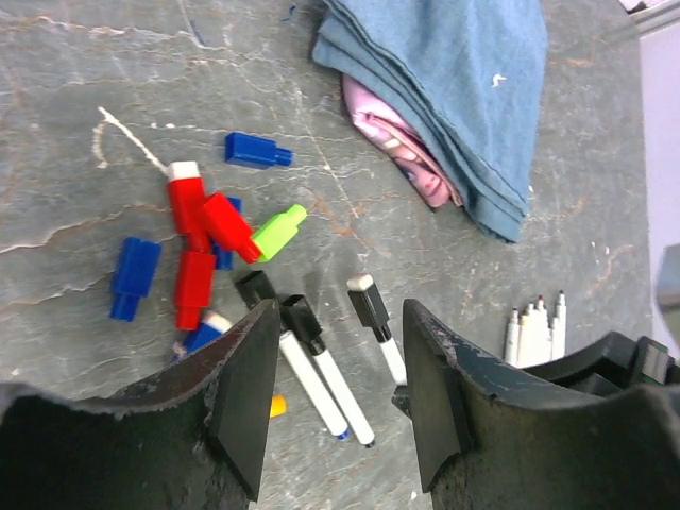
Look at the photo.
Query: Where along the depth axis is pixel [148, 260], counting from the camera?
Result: 16.6 cm
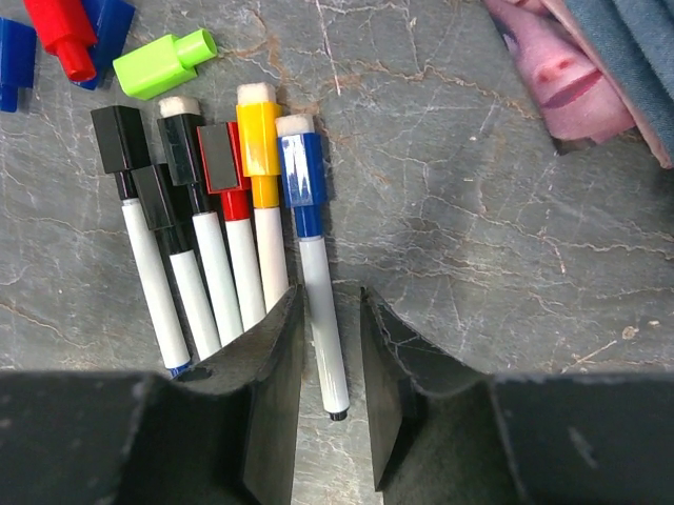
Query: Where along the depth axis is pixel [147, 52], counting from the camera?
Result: 13.7 cm
